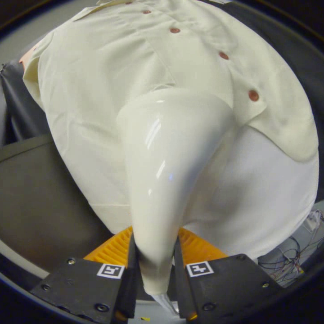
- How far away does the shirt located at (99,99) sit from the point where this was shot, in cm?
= 15.5
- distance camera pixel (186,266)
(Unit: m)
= 0.062
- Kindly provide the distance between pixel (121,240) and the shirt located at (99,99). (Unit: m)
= 0.178
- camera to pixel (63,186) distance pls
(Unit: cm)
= 20.0
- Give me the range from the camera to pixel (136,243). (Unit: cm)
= 10.2
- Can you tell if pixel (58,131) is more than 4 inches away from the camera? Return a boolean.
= True
